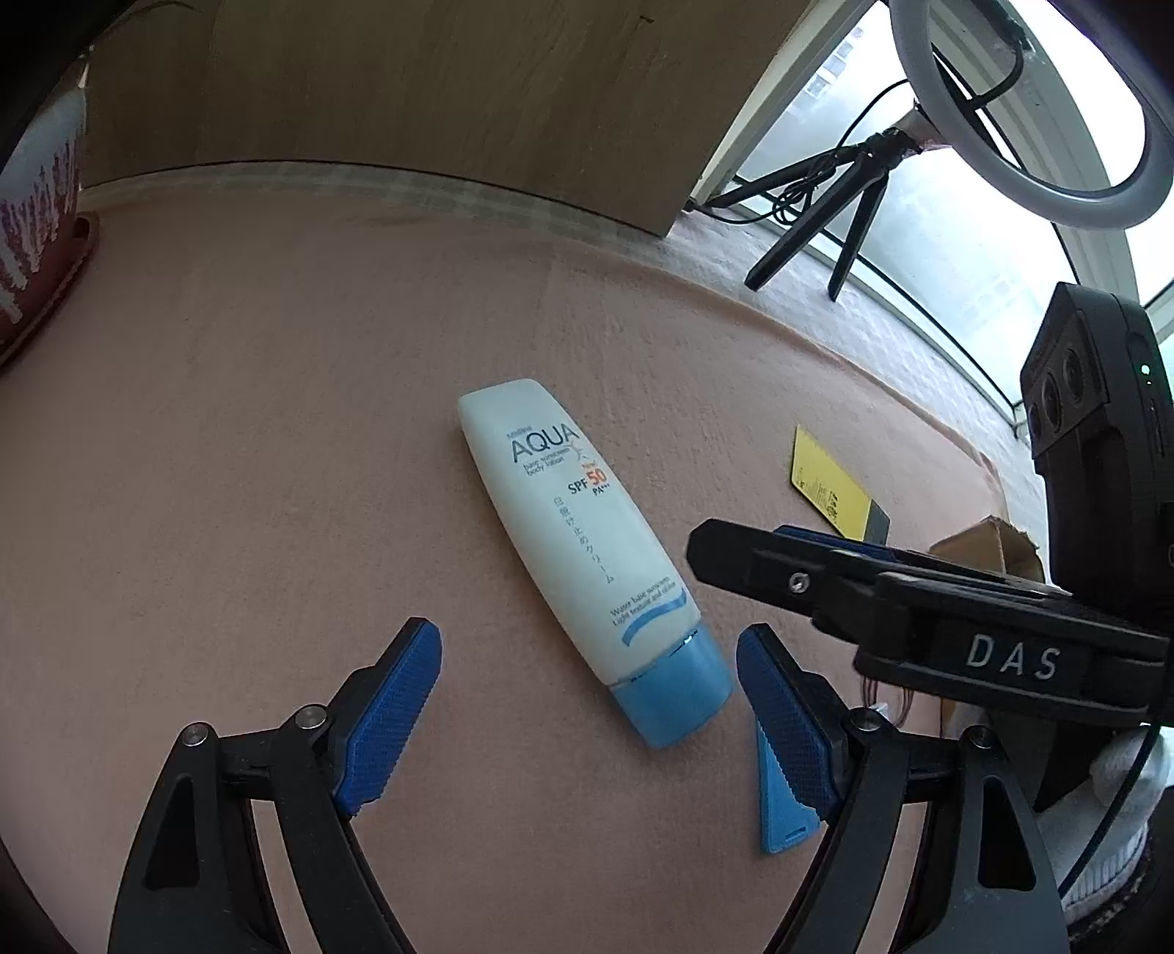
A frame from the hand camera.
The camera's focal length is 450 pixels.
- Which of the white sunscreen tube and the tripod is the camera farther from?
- the tripod
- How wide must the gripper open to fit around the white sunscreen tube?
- approx. 43 mm
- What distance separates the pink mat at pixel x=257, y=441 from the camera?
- approx. 133 mm
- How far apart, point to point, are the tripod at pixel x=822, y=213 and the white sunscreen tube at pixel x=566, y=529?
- approx. 311 mm
